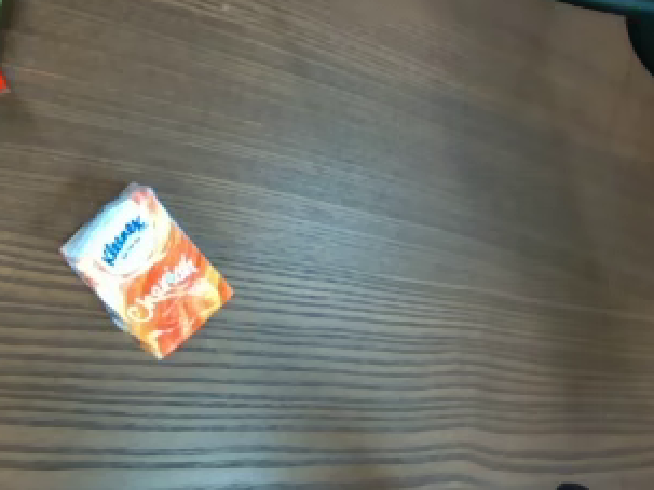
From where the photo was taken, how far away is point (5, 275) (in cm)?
30.8

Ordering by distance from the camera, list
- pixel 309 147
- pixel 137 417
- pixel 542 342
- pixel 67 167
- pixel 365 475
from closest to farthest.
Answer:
pixel 67 167 → pixel 137 417 → pixel 309 147 → pixel 365 475 → pixel 542 342

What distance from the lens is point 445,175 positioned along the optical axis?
473 mm

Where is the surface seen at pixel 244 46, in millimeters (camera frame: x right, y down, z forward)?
(-44, -104, 370)

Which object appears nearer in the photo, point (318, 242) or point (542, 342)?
point (318, 242)

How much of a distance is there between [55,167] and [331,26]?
176mm

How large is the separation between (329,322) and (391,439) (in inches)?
4.15

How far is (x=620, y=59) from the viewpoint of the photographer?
56.3cm

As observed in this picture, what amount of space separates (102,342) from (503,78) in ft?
1.026

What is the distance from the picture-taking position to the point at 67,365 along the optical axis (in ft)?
1.092

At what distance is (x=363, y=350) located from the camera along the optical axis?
453mm

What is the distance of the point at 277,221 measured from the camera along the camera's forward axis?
15.69 inches

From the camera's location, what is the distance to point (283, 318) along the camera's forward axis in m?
0.411

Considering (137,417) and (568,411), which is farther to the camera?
(568,411)

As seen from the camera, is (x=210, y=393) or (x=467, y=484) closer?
(x=210, y=393)

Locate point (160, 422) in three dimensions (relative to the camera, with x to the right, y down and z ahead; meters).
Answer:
(-0.091, 0.097, 0.370)

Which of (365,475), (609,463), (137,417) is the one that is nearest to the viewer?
(137,417)

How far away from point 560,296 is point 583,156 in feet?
0.342

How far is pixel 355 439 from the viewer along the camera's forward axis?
1.512 feet

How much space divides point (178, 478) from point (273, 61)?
23.6cm

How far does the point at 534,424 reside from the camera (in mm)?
572

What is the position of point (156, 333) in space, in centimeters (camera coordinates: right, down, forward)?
(-8.3, 4.3, 32.9)

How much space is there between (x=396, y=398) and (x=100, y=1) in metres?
0.307
